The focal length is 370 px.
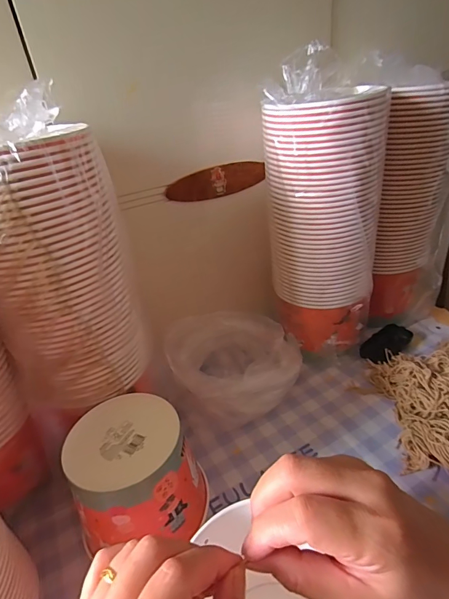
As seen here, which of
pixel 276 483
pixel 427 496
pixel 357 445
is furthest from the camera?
pixel 357 445

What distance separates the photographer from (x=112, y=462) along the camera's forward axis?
395 millimetres

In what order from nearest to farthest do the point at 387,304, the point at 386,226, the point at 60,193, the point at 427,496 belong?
the point at 60,193
the point at 427,496
the point at 386,226
the point at 387,304

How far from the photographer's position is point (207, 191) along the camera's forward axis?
60.6 cm

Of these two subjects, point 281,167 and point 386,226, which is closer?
point 281,167

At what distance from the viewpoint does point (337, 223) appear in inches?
20.15

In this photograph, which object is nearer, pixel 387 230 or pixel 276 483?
pixel 276 483

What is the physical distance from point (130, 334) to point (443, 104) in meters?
0.544

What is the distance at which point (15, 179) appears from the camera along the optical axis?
1.064 ft

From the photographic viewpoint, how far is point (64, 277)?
379 mm

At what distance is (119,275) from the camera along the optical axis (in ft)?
1.429

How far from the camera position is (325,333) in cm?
62.7

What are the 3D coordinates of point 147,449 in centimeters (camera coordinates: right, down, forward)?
(-8.5, 16.5, 40.1)

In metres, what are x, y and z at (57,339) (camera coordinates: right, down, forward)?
(-0.181, 0.044, 0.397)

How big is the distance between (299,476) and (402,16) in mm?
1099

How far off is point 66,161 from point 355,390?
537 mm

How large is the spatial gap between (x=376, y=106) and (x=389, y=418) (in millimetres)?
438

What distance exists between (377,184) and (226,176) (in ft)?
0.769

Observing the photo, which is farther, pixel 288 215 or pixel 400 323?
pixel 400 323

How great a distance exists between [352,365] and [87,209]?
512 mm

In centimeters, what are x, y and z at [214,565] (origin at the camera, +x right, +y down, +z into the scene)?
(-0.5, 12.8, 17.6)

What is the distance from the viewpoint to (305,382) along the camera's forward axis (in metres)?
0.645

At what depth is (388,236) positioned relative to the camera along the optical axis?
0.662 metres
